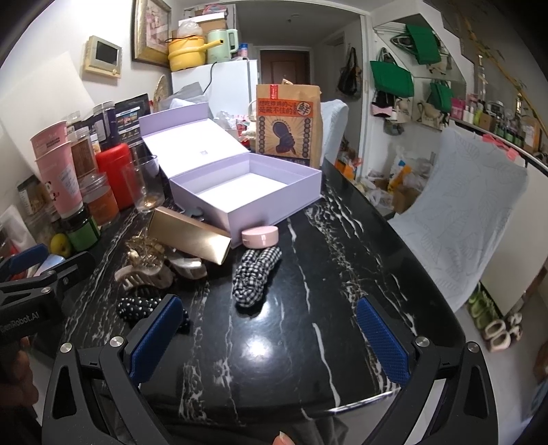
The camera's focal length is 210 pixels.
The distance from the camera to the point at (388, 125) is 169.9 cm.
The distance separating the point at (279, 302) and the point at (413, 155) is roughly 240.5 cm.
Along the camera's viewing axis, the point at (413, 155) is 180.5 cm out.
From where the picture was taken, the point at (230, 336) is about 19.1 cm away.
Measured in 3D, the distance from the point at (388, 125) to the point at (115, 217) is 229.6 cm.
The distance between the camera and the point at (194, 217) comes out to 28.6 cm.
